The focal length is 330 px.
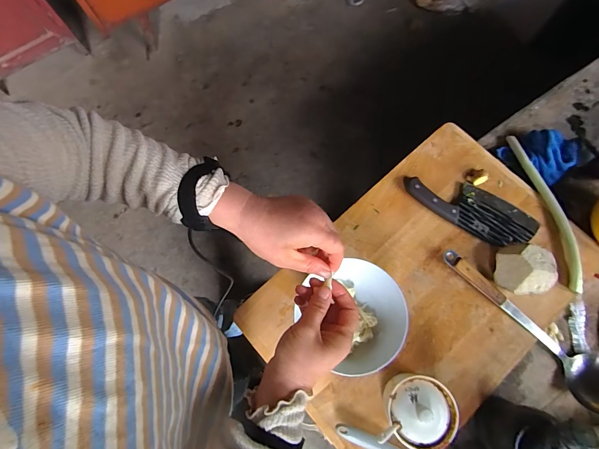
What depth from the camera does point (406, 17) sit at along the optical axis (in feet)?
5.29

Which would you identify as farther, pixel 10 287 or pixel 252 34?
pixel 252 34

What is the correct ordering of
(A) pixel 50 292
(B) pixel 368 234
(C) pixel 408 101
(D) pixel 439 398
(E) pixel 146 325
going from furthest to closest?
(C) pixel 408 101 > (B) pixel 368 234 > (D) pixel 439 398 > (E) pixel 146 325 > (A) pixel 50 292

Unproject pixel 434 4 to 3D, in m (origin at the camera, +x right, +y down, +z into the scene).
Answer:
(0.642, -1.048, 1.548)

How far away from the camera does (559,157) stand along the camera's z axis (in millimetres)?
618

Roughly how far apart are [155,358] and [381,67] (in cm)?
159.3

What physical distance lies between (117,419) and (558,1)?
1.87 m

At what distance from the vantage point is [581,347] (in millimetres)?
563

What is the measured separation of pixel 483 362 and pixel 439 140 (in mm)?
417

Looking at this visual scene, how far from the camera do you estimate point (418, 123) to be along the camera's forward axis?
135.9cm

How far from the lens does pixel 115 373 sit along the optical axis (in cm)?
21.0

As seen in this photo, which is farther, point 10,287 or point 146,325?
point 146,325

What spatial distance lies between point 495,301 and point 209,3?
1.82m

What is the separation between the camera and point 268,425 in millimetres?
292

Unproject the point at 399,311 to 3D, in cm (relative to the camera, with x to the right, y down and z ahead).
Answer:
(15.8, 13.6, 51.1)

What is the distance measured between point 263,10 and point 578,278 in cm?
169.6

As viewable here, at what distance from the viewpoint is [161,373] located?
26.1cm

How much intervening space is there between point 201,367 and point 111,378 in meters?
0.14

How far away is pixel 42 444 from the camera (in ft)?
0.56

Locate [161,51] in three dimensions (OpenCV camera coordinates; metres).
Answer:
(-0.657, -0.825, 1.556)

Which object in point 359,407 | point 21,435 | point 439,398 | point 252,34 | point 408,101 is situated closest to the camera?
point 21,435

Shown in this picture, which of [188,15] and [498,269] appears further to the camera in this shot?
[188,15]

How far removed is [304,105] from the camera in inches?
58.14
